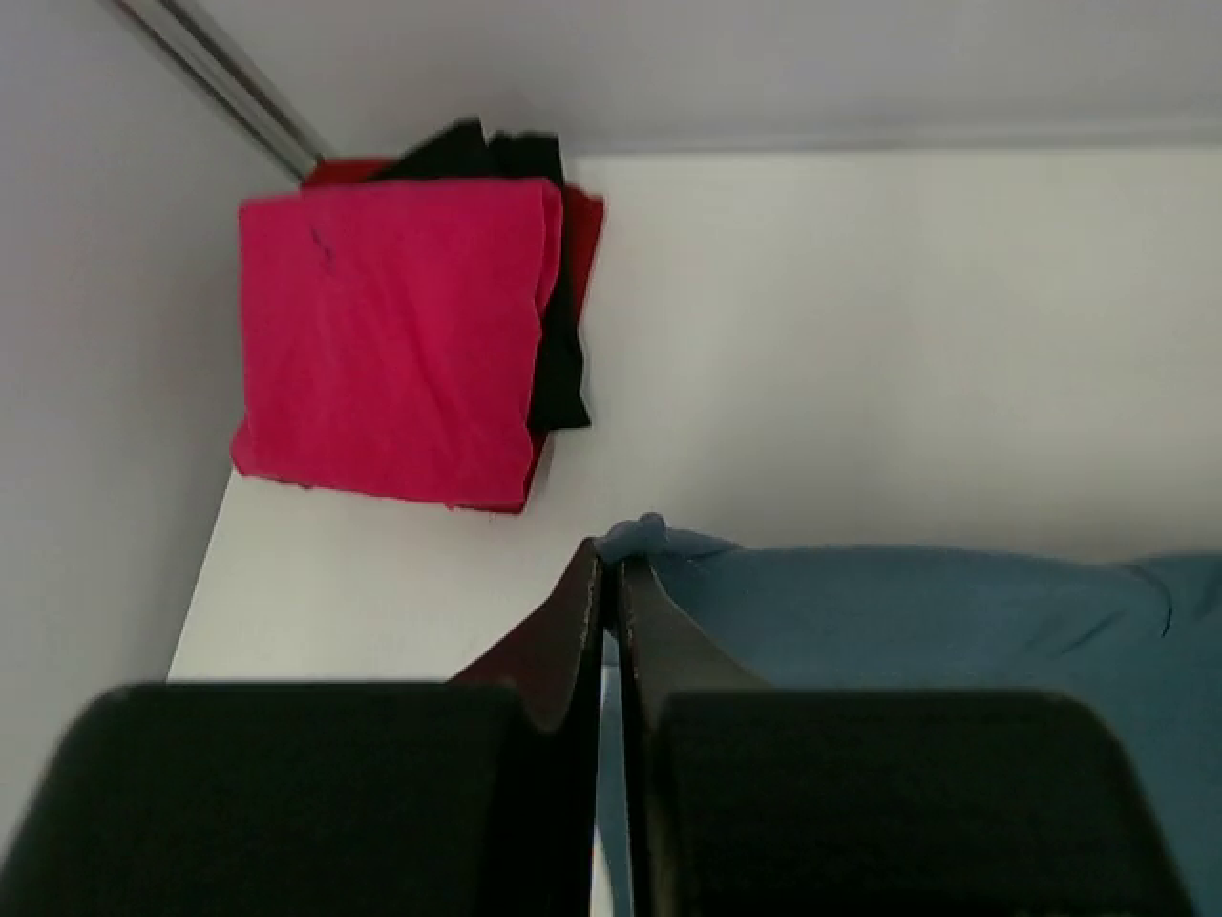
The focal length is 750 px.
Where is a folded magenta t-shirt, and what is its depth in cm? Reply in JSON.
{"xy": [392, 344], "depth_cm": 39.7}
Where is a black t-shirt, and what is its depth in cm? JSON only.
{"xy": [556, 365], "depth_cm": 42.3}
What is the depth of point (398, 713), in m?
0.03
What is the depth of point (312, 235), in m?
0.42
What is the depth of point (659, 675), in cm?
8.2
